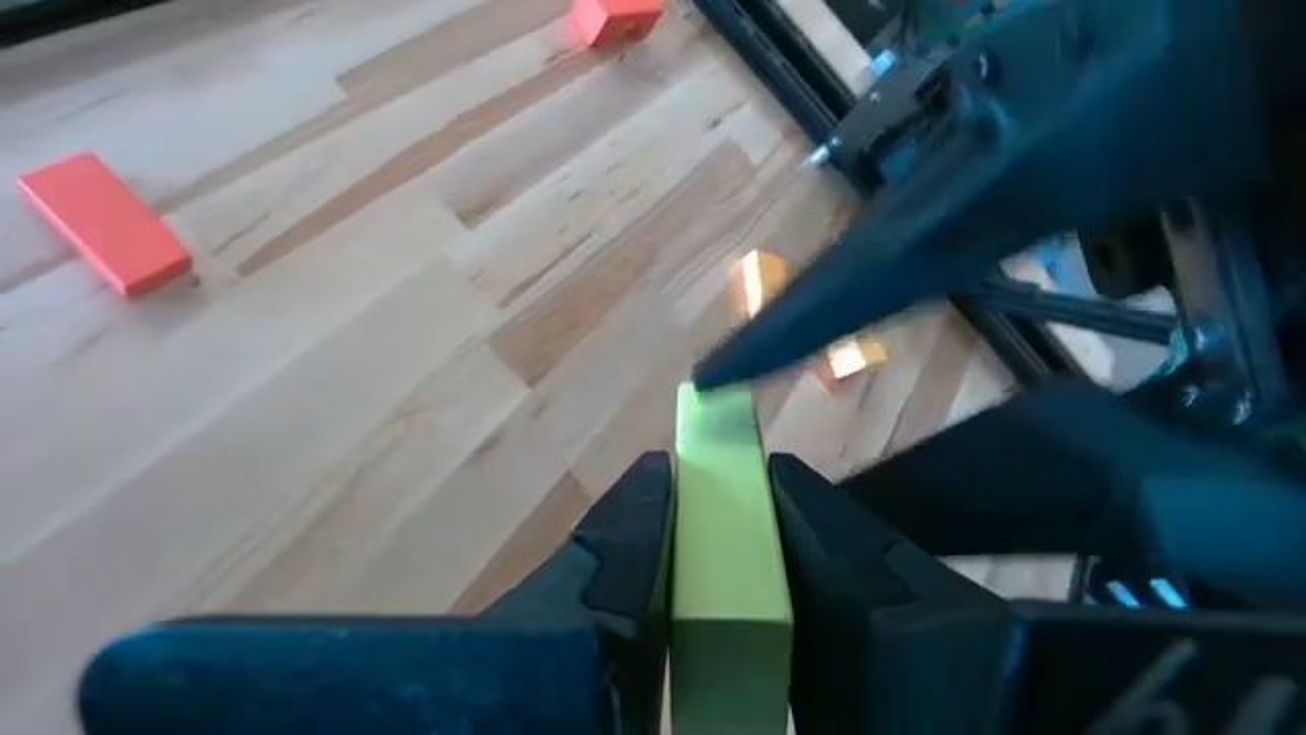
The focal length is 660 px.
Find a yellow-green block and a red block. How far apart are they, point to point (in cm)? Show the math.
Yellow-green block: pixel (731, 613), depth ≈ 6.7 cm
Red block: pixel (125, 241), depth ≈ 28.2 cm
Offset across the image ≈ 25.1 cm
Depth offset = 28.2 − 6.7 = 21.5 cm
Distance = √(offset across the image² + depth offset²) = √(25.1² + 21.5²) = 33.0 cm
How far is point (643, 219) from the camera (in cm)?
46.1
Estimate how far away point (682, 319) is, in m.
0.45
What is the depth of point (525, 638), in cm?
3.5
